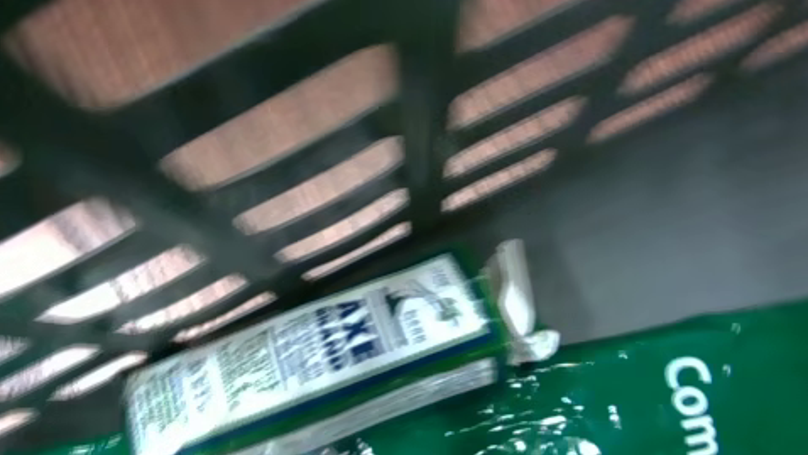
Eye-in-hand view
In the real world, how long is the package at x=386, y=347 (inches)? Approx. 3 in.
